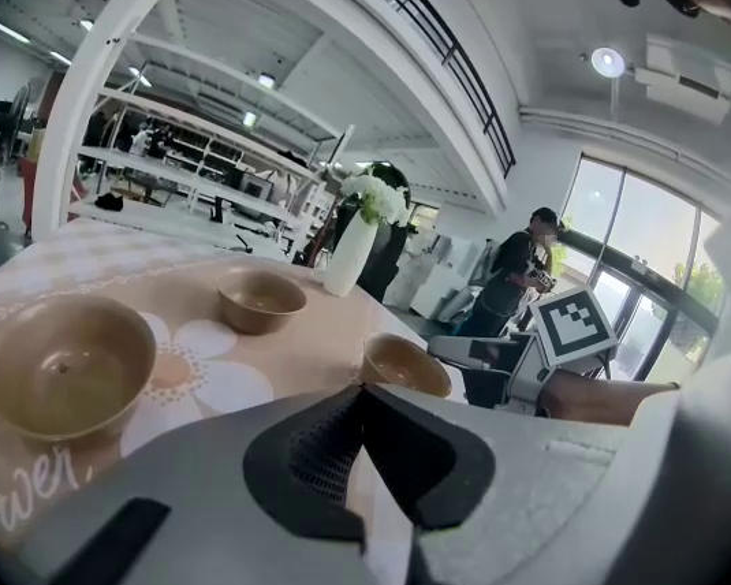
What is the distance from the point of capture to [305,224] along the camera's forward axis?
5.697ft

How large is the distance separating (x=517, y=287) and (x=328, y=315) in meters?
1.42

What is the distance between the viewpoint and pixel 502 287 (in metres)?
1.30

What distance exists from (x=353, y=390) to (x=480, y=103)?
3808 mm

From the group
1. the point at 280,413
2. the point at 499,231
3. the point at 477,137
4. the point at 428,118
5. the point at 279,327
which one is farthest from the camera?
the point at 499,231

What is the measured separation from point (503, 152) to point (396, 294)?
3.45 m

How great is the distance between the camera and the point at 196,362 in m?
0.15

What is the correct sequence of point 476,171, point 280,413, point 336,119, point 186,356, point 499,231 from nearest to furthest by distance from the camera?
point 280,413
point 186,356
point 476,171
point 336,119
point 499,231

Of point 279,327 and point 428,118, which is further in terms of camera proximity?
point 428,118

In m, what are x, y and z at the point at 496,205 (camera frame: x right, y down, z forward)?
(2.374, -1.535, 3.177)

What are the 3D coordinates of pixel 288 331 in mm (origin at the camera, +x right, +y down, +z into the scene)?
(-103, 54, 268)

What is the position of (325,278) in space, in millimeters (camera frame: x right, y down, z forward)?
(-90, -32, 460)

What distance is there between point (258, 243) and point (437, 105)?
230.8 centimetres

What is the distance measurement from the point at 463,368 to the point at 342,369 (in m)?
0.14

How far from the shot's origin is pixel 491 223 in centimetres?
342.0

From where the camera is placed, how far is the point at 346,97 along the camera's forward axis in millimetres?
2166

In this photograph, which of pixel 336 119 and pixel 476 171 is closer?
pixel 476 171

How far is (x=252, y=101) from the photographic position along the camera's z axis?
1.26 metres

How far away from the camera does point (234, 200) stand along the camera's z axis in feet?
4.54

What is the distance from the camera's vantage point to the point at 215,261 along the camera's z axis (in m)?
0.33

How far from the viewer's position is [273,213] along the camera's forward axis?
163.6 cm

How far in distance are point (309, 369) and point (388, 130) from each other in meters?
3.63

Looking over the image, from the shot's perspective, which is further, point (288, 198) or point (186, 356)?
point (288, 198)
